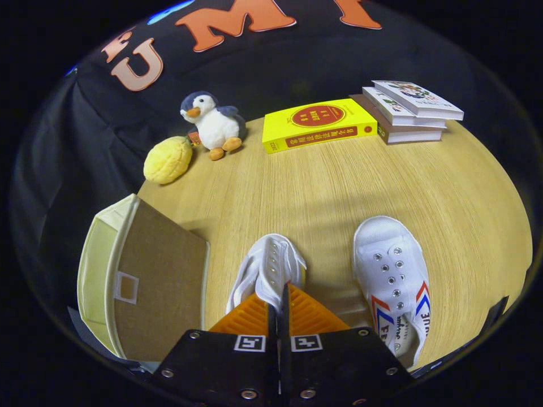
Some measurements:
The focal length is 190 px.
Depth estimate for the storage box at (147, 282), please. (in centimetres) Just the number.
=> 16.5
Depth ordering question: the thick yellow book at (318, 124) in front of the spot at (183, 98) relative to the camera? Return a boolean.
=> true
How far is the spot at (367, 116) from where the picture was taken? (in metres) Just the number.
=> 0.330
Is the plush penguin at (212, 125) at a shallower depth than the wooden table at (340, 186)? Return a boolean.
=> false
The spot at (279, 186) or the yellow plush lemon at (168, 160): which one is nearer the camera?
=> spot at (279, 186)
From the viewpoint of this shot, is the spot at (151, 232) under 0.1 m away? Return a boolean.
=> false
